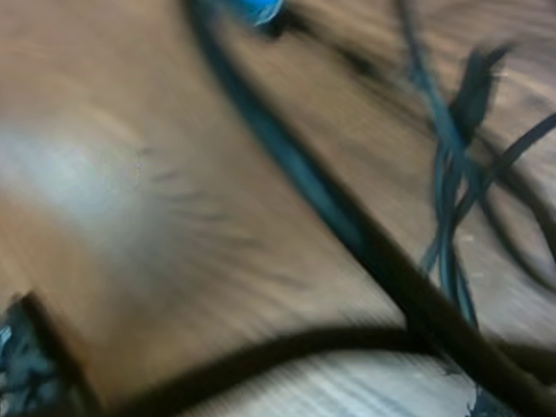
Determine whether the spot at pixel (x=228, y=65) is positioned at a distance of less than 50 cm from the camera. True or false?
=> True.
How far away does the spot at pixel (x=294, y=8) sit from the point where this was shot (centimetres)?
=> 33.9
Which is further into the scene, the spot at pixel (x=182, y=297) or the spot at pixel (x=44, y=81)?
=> spot at pixel (x=44, y=81)
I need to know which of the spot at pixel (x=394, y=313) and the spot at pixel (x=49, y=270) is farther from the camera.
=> spot at pixel (x=49, y=270)
